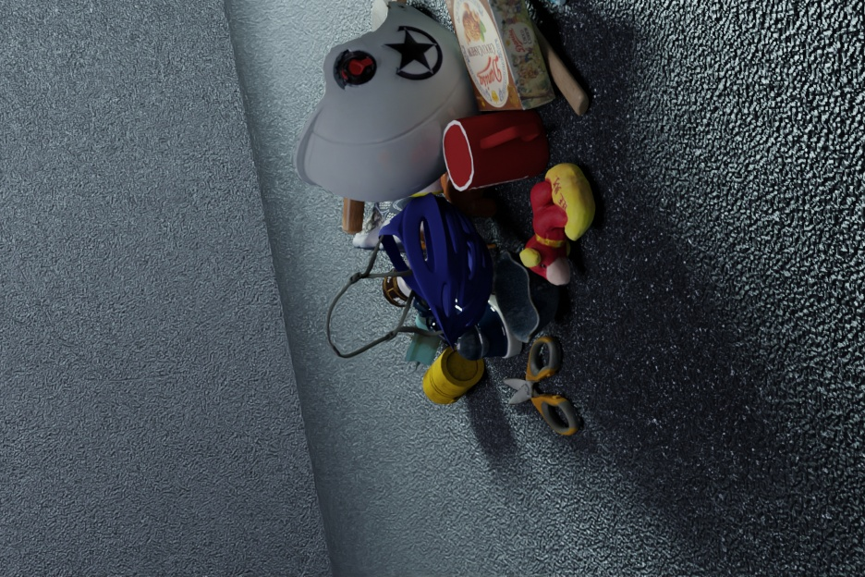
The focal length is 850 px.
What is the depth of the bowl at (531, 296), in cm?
102.6
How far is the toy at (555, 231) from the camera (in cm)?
93.1
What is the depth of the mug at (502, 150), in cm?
97.3
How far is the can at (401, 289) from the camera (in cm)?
145.2
